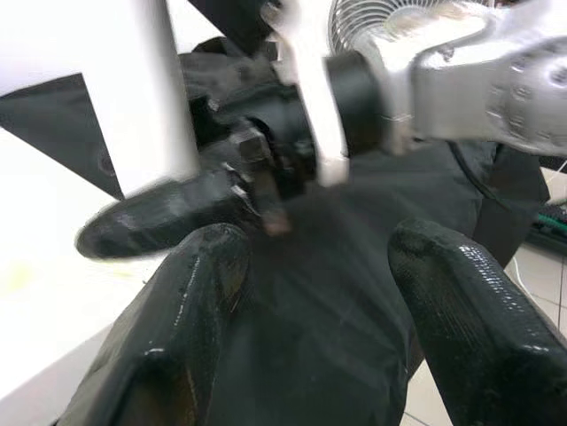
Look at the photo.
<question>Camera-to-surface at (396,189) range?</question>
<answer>The surface at (396,189) is at a depth of 28.9 cm.</answer>
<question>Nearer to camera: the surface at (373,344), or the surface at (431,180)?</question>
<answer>Of the surface at (373,344) and the surface at (431,180), the one in front from the camera's view is the surface at (373,344).</answer>
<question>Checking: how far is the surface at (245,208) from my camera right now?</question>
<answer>Looking through the camera, the surface at (245,208) is about 13.7 cm away.</answer>
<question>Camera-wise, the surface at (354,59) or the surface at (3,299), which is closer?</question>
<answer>Weighing the surface at (354,59) against the surface at (3,299) for camera distance, the nearer is the surface at (354,59).</answer>
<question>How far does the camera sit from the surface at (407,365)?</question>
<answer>The surface at (407,365) has a depth from the camera of 19.6 cm.</answer>
